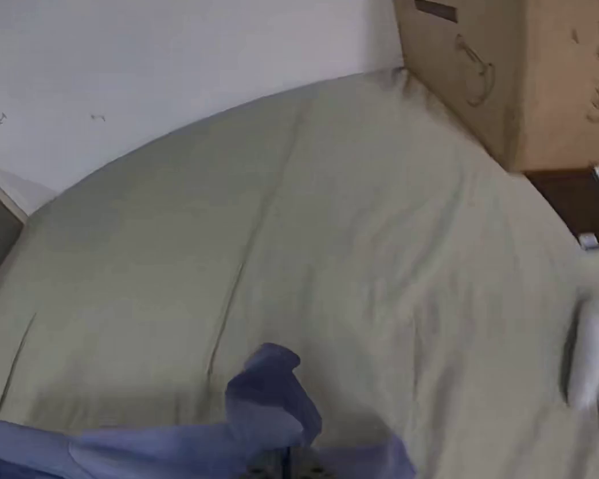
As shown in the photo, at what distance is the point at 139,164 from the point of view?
2.884ft

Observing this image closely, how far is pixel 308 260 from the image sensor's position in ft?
1.344

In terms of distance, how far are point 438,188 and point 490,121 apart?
0.175 metres

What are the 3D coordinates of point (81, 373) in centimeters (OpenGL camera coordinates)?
(-32.9, -18.3, -38.4)

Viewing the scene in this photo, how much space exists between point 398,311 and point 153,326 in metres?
0.318

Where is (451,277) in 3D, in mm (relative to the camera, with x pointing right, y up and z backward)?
(171, -36, -339)

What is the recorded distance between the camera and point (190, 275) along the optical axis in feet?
1.487

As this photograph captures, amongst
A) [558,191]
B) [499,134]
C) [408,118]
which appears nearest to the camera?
[558,191]

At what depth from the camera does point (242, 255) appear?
45.0 centimetres

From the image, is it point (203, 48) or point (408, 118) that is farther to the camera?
point (203, 48)

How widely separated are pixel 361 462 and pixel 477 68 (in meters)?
0.589

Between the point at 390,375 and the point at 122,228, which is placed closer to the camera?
the point at 390,375

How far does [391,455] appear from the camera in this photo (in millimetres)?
220

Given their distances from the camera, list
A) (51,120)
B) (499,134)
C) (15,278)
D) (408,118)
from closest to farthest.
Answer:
(499,134), (408,118), (15,278), (51,120)

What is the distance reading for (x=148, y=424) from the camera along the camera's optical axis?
29.9cm

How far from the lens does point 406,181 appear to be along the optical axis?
47.6 centimetres

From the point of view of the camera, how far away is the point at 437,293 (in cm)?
33.0

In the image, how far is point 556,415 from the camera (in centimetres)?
20.7

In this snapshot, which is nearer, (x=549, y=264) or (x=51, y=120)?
(x=549, y=264)

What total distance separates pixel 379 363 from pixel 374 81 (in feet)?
2.527

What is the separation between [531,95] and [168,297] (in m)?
0.589

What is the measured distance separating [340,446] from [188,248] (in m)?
0.373

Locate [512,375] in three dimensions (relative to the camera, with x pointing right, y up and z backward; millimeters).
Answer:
(204, -115, -247)
